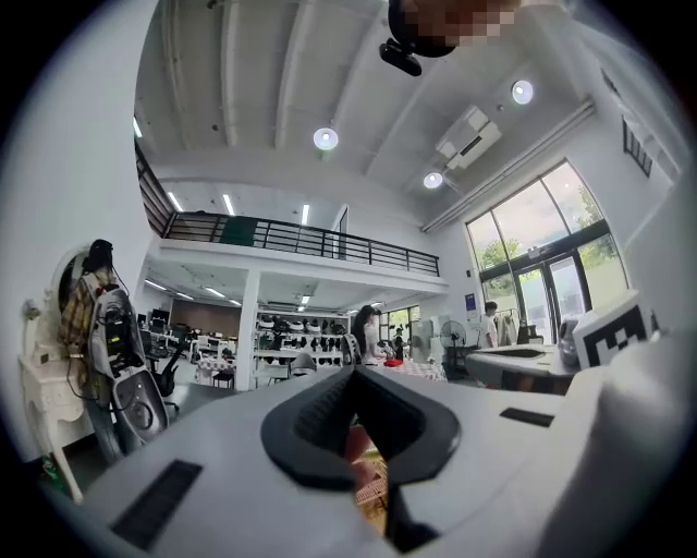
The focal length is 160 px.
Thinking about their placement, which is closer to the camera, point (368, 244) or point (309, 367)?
point (309, 367)

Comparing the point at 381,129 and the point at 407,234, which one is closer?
the point at 381,129

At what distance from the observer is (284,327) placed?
10.498 ft

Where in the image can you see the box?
(374, 485)

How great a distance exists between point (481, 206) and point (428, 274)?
267.5 centimetres

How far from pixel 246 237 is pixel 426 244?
5.505 m

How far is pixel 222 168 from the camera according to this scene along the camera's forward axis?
11.411 feet

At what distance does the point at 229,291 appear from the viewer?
16.889ft

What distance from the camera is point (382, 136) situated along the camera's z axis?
3558mm

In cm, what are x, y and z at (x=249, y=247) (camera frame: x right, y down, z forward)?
(-211.4, -65.7, 313.6)

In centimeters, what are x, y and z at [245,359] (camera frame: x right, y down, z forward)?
(-196.7, 151.5, 261.9)

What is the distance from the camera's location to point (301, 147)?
4.022 meters

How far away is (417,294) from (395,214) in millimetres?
2783

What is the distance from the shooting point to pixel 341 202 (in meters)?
4.606

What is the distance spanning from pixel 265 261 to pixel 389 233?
144.81 inches

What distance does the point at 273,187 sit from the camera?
13.256 feet

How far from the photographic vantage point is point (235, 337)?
580.1 centimetres
